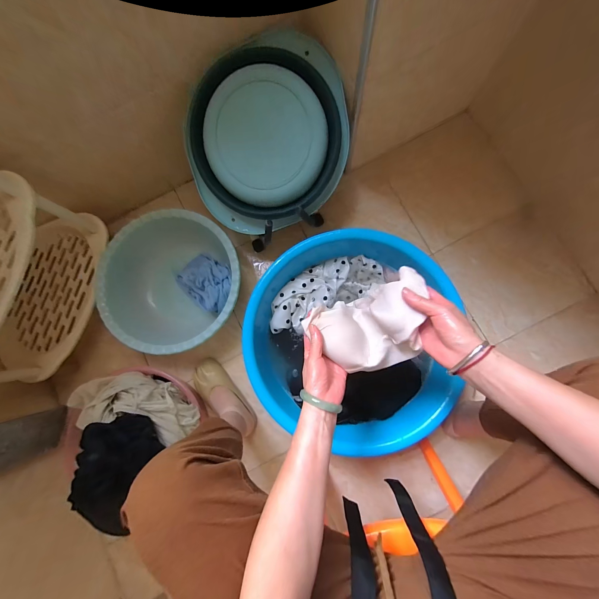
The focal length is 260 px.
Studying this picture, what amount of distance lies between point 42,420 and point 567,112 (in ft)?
4.605

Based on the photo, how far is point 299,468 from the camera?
1.112ft

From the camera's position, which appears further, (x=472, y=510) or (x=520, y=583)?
(x=472, y=510)

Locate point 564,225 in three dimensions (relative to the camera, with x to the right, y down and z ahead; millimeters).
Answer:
(667, -187, 665)

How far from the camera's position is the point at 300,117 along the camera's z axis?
1.828 ft

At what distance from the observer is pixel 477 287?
740 millimetres

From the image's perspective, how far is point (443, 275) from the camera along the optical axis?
58.4cm

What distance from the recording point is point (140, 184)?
806 mm

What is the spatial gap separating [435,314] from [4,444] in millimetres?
900

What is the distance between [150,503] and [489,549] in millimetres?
419

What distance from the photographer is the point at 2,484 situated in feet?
1.851

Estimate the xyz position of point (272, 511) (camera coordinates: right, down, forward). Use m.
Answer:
(-0.032, 0.251, 0.313)

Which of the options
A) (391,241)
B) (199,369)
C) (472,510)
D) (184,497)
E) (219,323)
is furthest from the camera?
(199,369)

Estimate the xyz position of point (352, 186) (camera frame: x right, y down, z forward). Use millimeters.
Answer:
(158, -338, 794)

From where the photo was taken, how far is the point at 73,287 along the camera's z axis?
74.6 cm

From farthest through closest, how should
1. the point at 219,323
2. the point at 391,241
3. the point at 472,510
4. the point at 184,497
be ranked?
1. the point at 219,323
2. the point at 391,241
3. the point at 472,510
4. the point at 184,497

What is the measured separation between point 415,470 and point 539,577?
0.403 meters

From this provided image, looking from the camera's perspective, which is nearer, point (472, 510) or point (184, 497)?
point (184, 497)

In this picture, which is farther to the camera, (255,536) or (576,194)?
(576,194)

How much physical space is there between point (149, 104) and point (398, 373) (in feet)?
2.896

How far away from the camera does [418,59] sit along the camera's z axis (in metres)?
0.515

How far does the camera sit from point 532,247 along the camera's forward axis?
0.707m

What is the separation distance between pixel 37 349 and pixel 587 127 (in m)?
1.435
